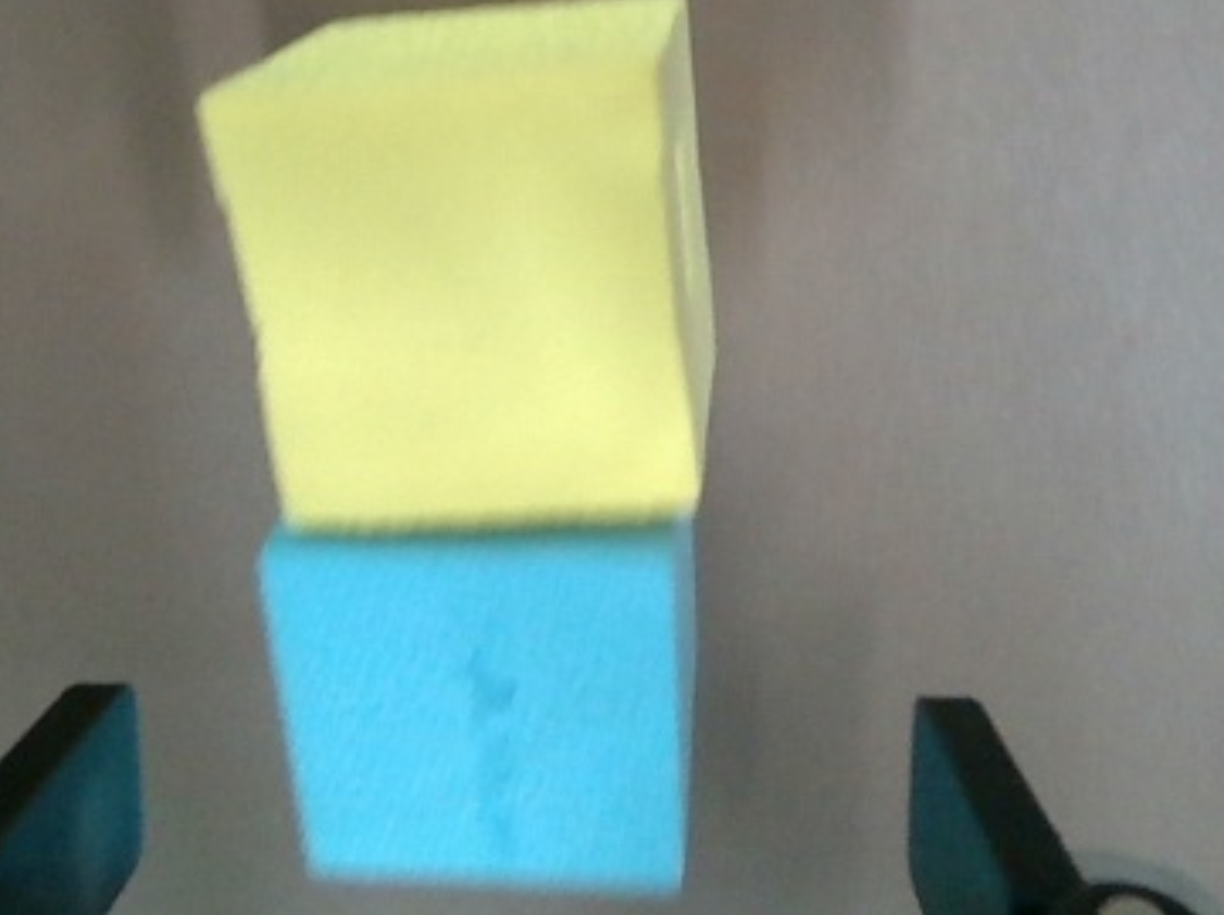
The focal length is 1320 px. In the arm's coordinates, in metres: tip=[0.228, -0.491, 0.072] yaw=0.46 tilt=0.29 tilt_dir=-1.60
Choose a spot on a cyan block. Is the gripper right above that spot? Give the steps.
Cyan block: at (483, 699)
Where the gripper would land: (554, 671)
Error right in the picture: about -0.011 m
Error up in the picture: about -0.006 m
Picture right, in the arm's axes = (cos(yaw), sin(yaw)) = (cos(0.46), sin(0.46)) = (0.896, 0.444)
Picture up, in the arm's axes = (-sin(yaw), cos(yaw)) = (-0.444, 0.896)
Move = error right * picture right + error up * picture up = -0.011 * (0.896, 0.444) + (-0.006) * (-0.444, 0.896) = (-0.007, -0.010) m
Target = tip + move = (0.228, -0.491) + (-0.007, -0.010) = (0.221, -0.501) m
Distance to move = sqrt((-0.007)^2 + (-0.010)^2) = 0.012 m
Lined up (within 0.02 m)? 0.012 < 0.02, so yes
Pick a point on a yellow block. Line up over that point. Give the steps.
Yellow block: at (476, 259)
Where the gripper would land: (554, 671)
Error right in the picture: about -0.007 m
Error up in the picture: about 0.059 m
Picture right, in the arm's axes = (cos(yaw), sin(yaw)) = (cos(0.46), sin(0.46)) = (0.896, 0.444)
Picture up, in the arm's axes = (-sin(yaw), cos(yaw)) = (-0.444, 0.896)
Move = error right * picture right + error up * picture up = -0.007 * (0.896, 0.444) + 0.059 * (-0.444, 0.896) = (-0.032, 0.050) m
Target = tip + move = (0.228, -0.491) + (-0.032, 0.050) = (0.196, -0.441) m
Distance to move = sqrt((-0.032)^2 + 0.050^2) = 0.059 m
Lined up before the move (within 0.02 m)? 0.059 >= 0.02, so no
